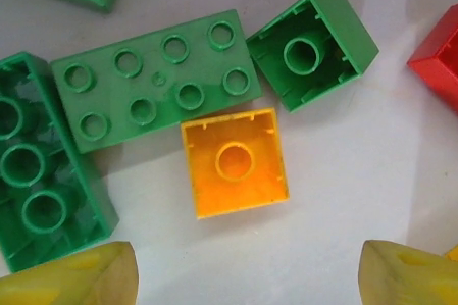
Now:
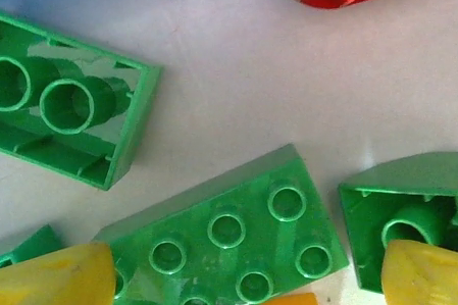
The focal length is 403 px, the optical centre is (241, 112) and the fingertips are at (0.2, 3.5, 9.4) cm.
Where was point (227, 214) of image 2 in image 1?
[177, 35]
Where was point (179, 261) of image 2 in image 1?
[135, 67]
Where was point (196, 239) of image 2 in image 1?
[150, 52]
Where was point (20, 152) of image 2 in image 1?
out of view
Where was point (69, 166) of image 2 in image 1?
out of view
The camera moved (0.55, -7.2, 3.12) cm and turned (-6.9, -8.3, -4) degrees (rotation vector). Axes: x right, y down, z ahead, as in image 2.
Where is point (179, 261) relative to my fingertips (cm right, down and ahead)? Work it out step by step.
Match in image 1: (135, 67)
Lens distortion: small
Without the rotation = (135, 67) rotated by (6.9, 8.3, 4) degrees = (199, 13)
Disparity in y = 13 - 261 = -248 px
Pixels from centre = 13 - 112 = -99 px
Depth = (focal length * move down - pixels from centre * move ahead) / disparity = (403 * (-7.2) - (-99) * 3.12) / (-248) = (-2901.6 - (-308.88)) / (-248) = -2592.72 / (-248) = 10.5 cm
Right of the camera = (x - centre x) * depth / focal length = (179 - 241) * 10.5 / 403 = -1.6 cm
Down from the camera = (y - centre y) * depth / focal length = (261 - 112) * 10.5 / 403 = 3.9 cm
From the fingertips = (right, down, depth) - fingertips = (-1.6, 3.9, 10.5) - (0.2, 3.5, 9.4) = (-1.8, 0.4, 1.1) cm
Is that point where the fingertips would close? maybe
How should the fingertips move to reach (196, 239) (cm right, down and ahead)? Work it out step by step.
Match in image 1: (150, 52)
Lens distortion: small
Without the rotation = (150, 52) rotated by (6.9, 8.3, 4) degrees = (214, -1)
Disparity in y = -1 - 239 = -240 px
Pixels from centre = -1 - 112 = -113 px
Depth = (focal length * move down - pixels from centre * move ahead) / disparity = (403 * (-7.2) - (-113) * 3.12) / (-240) = (-2901.6 - (-352.56)) / (-240) = -2549.04 / (-240) = 10.6 cm
Right of the camera = (x - centre x) * depth / focal length = (196 - 241) * 10.6 / 403 = -1.2 cm
Down from the camera = (y - centre y) * depth / focal length = (239 - 112) * 10.6 / 403 = 3.3 cm
From the fingertips = (right, down, depth) - fingertips = (-1.2, 3.3, 10.6) - (0.2, 3.5, 9.4) = (-1.4, -0.2, 1.2) cm
Is that point where the fingertips would close? maybe
